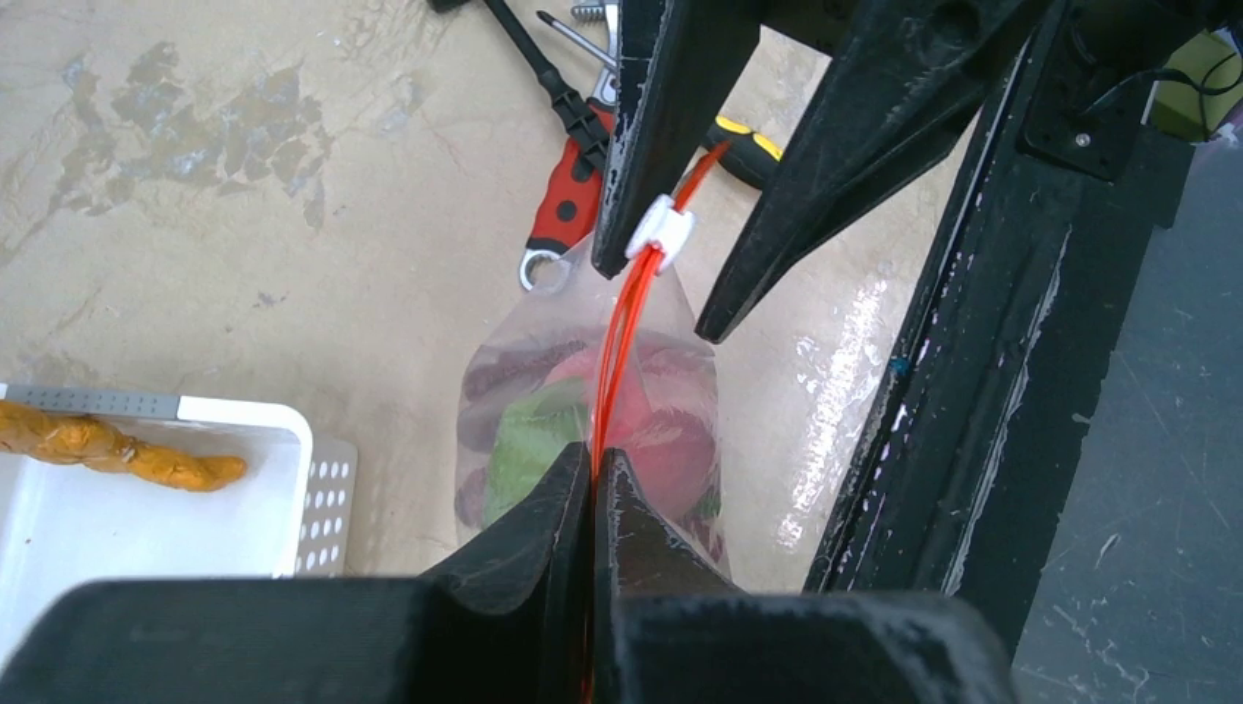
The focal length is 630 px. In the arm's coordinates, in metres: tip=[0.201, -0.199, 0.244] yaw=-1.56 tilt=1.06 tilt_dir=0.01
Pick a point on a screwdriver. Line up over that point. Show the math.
Screwdriver: at (752, 154)
Spot straight below the gripper: (616, 482)
Gap right in the image ≈ 0.083 m
Gap up in the image ≈ 0.198 m
Image right, in the arm's axes = (cos(yaw), sin(yaw)) = (cos(-1.56), sin(-1.56)) = (0.011, -1.000)
Image up, in the arm's axes = (-sin(yaw), cos(yaw)) = (1.000, 0.011)
Move = gap right · image right + gap up · image up = 0.083 · (0.011, -1.000) + 0.198 · (1.000, 0.011) = (0.199, -0.081) m
New position = tip + move = (0.201, -0.199) + (0.199, -0.081) = (0.400, -0.280) m
Length of the move = √(0.199² + (-0.081)²) = 0.215 m
Already lined up (within 0.02 m)? 0.215 ≥ 0.02, so no
